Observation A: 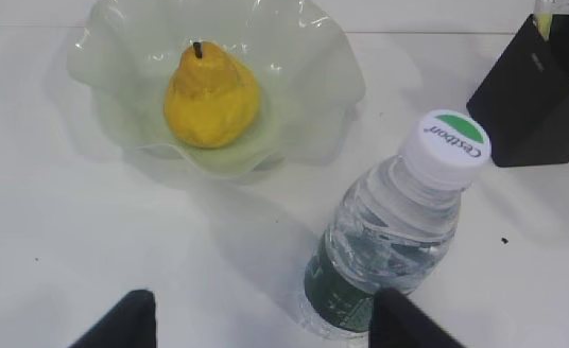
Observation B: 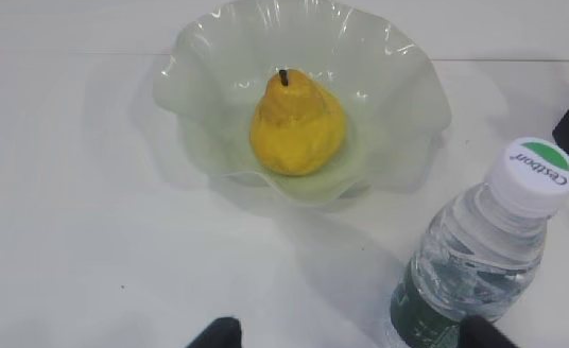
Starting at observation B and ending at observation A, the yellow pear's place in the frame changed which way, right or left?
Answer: Left.
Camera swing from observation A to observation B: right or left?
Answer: Left.
